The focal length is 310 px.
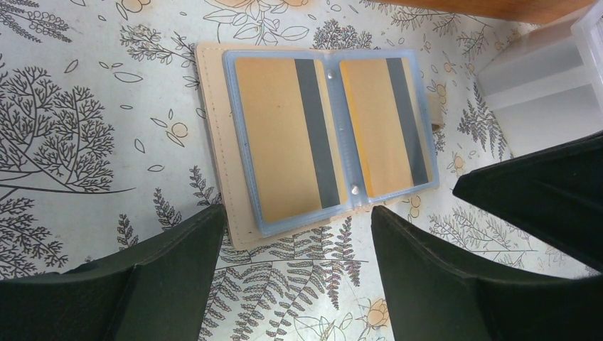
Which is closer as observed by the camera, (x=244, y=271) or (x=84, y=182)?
(x=84, y=182)

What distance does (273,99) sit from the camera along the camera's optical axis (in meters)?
0.161

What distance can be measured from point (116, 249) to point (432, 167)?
0.651 ft

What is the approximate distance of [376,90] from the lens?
0.633 ft

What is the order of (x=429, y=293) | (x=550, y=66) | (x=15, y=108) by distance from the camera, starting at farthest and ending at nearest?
(x=550, y=66), (x=15, y=108), (x=429, y=293)

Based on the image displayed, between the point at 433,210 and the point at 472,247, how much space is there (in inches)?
2.18

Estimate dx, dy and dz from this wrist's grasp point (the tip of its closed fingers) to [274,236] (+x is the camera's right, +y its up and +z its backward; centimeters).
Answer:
(-1.3, -1.5, -1.6)

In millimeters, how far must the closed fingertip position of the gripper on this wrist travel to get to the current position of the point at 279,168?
26

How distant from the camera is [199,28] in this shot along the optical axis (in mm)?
156

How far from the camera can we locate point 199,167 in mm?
150

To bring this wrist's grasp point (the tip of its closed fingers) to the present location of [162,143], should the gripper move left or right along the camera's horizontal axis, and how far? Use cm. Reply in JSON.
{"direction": "left", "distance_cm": 6.4}

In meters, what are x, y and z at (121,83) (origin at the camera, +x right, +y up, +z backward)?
(-0.082, 0.041, -0.137)

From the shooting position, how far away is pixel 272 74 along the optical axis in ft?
0.534

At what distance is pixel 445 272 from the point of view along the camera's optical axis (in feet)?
0.245

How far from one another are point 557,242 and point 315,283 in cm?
11.9

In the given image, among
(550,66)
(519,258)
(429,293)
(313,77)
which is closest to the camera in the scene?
(429,293)

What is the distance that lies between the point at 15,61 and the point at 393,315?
17.8 centimetres

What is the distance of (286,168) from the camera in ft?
0.531

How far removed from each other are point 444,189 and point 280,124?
0.147m

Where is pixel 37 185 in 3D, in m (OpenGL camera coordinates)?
(-0.105, -0.005, -0.119)

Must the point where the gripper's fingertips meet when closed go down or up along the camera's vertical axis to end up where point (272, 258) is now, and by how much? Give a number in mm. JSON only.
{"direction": "down", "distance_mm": 26}

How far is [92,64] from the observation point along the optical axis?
13.2 cm

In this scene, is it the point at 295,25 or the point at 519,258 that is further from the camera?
the point at 519,258

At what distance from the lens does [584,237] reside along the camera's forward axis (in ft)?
0.444

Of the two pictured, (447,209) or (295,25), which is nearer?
(295,25)

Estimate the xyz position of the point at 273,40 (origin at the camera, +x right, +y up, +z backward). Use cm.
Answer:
(-1.7, 7.7, -17.6)

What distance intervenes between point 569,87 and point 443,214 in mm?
128
